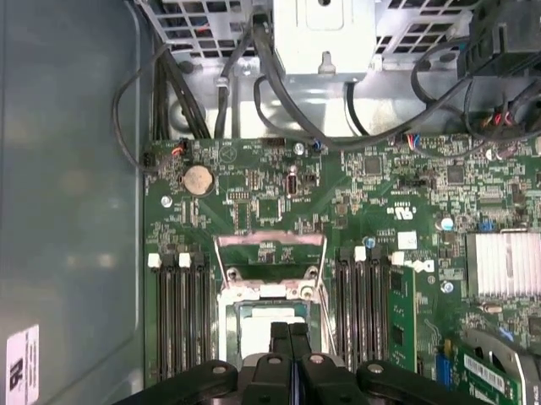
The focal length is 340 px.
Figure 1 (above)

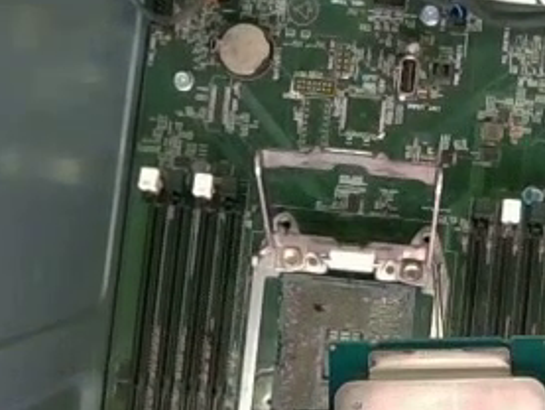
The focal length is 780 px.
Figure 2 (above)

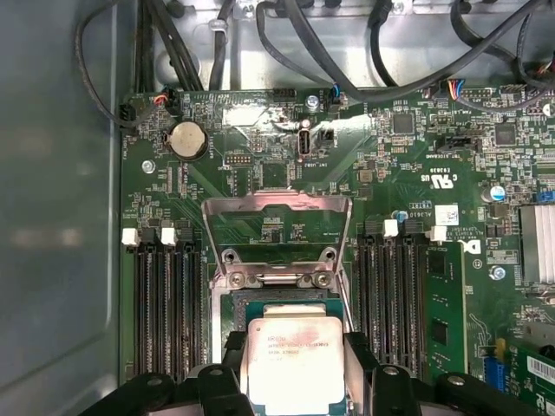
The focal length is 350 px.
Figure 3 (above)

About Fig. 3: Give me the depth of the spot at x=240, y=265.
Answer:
18.9 centimeters
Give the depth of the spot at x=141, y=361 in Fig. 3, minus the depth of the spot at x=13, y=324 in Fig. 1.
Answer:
6.6 centimeters
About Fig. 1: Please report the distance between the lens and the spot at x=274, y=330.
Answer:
14.6 centimeters
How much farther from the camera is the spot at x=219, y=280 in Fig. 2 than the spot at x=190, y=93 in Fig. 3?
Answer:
11.3 centimeters
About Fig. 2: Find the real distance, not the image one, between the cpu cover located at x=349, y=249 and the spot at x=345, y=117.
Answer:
5.1 centimeters
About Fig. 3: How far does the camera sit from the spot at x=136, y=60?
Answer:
21.3 centimeters
